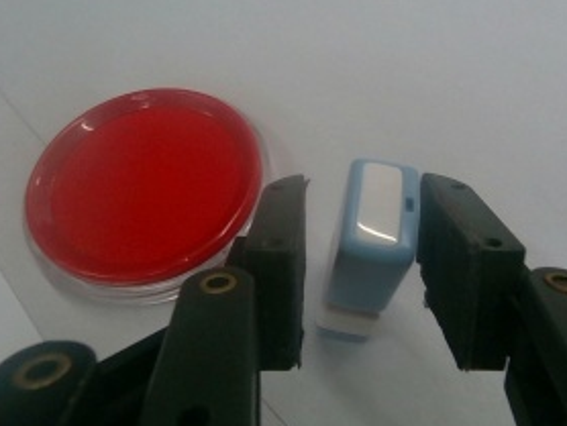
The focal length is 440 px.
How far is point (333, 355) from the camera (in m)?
0.129
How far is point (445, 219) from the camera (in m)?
0.083
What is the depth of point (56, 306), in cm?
13.7
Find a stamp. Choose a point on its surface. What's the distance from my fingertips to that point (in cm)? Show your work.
Where the fingertips would meet: at (358, 212), depth ≈ 11.2 cm
Stamp: at (372, 249), depth ≈ 8.5 cm
Ahead = object depth − fingertip depth = 8.5 − 11.2 = -2.7 cm
Right of the fingertips ≈ 0.1 cm
Down from the fingertips ≈ 0.5 cm
Distance = √(ahead² + right² + down²) = √((-2.7)² + 0.1² + 0.5²) = 2.7 cm
